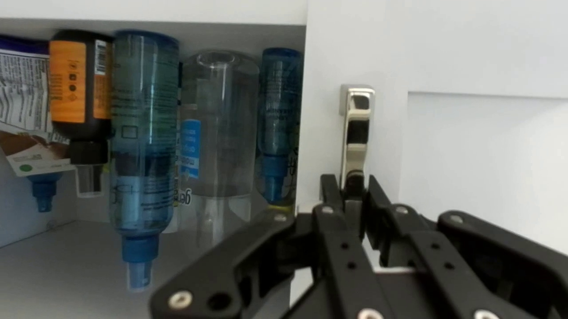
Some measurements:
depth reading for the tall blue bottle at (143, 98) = 0.241 m
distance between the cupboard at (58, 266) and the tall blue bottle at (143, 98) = 0.261 m
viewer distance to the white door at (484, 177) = 0.180 m
